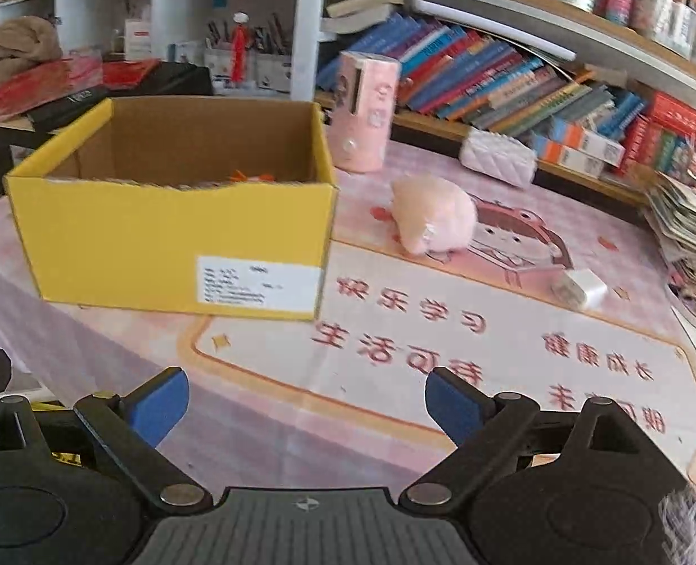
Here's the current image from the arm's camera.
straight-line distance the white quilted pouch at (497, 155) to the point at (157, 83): 63.4 centimeters
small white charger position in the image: (580, 288)
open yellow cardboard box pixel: (174, 247)
